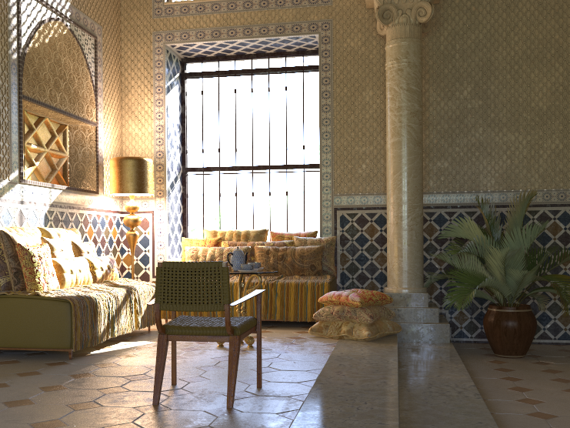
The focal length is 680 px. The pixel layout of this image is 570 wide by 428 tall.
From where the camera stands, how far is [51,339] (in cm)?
774

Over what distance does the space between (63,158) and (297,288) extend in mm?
4283

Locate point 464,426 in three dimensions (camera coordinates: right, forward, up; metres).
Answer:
(1.49, 5.63, -1.77)

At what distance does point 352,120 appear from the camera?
11922 millimetres

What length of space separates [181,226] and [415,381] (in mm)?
6913

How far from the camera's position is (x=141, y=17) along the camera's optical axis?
12.6 m

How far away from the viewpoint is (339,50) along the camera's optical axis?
39.4 feet

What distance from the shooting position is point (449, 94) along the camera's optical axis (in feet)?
38.4

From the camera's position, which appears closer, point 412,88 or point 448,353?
point 448,353

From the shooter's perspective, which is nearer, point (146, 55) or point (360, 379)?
point (360, 379)

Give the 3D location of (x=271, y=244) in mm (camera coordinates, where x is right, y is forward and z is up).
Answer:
(-238, 11588, -520)

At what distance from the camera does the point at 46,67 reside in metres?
9.88

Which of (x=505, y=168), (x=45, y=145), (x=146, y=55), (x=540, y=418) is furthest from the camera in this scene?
(x=146, y=55)

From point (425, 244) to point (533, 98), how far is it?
9.72 feet

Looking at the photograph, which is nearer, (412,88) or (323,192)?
(412,88)

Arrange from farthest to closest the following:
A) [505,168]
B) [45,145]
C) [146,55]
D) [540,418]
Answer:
[146,55] > [505,168] > [45,145] > [540,418]

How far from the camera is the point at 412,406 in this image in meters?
6.31

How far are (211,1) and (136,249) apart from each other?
4678 mm

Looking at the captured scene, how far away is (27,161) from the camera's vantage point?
32.4 ft

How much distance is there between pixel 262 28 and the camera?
12.2m

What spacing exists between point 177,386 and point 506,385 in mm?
4103

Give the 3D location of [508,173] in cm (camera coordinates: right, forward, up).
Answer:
(369, 1149, 66)

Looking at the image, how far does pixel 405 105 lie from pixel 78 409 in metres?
7.29
